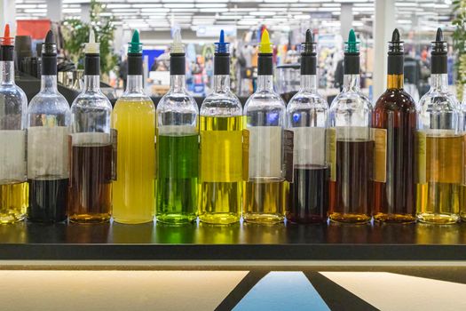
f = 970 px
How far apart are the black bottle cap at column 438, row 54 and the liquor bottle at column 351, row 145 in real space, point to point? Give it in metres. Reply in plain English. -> They're about 0.20m apart.
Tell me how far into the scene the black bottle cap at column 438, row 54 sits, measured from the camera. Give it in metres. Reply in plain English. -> It's roughly 1.55m from the lens.
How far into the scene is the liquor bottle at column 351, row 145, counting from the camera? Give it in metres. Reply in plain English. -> Roughly 1.54m from the viewpoint.
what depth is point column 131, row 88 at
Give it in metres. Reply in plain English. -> Looks like 1.55m.
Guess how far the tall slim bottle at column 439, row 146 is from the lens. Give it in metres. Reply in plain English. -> I'd estimate 1.55m.
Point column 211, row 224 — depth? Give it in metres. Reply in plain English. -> 1.53m or so.
